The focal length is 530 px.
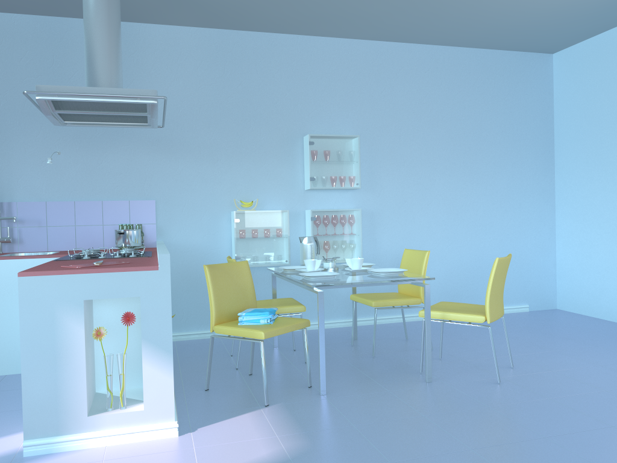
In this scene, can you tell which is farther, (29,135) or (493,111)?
(493,111)

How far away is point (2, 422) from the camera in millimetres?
2556

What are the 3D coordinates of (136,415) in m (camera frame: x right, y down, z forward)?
(-0.74, 0.79, 2.30)

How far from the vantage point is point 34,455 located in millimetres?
2180

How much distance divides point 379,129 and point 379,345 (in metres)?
1.92

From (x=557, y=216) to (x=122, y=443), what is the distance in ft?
14.8

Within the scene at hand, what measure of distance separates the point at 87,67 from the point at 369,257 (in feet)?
8.91

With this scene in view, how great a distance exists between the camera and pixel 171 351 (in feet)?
7.67

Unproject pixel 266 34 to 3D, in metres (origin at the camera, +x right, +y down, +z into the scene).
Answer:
(-0.35, -1.63, 4.43)

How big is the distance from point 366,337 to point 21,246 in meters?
2.69

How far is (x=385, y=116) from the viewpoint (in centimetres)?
474

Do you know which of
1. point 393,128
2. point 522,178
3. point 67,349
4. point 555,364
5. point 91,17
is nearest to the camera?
point 67,349

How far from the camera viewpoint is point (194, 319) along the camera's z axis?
4.30 meters

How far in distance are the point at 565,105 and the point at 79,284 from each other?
15.3 ft

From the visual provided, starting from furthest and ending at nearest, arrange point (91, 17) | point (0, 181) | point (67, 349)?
point (0, 181), point (91, 17), point (67, 349)

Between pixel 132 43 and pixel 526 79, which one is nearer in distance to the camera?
pixel 132 43

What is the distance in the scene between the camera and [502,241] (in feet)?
16.7

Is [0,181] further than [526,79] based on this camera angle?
No

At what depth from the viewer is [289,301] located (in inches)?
145

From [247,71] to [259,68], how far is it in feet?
0.33

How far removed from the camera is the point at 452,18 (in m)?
4.24

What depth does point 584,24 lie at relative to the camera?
14.5 feet

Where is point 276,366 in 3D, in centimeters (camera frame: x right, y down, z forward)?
(-20, 87, 342)
